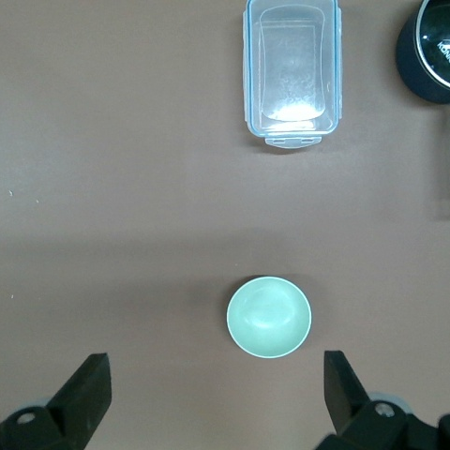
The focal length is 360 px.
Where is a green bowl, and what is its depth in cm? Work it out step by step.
Position in the image: (268, 317)
Edges: (226, 317), (311, 317)
Size in the image = 311 − 226 = 85 px
True size ≈ 13.9 cm
Distance from the camera = focal length × true size / size in the image = 360 × 13.9 / 85 = 58.9 cm
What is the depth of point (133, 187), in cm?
61.9
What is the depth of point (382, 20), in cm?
57.6
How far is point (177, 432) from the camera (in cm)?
66.5
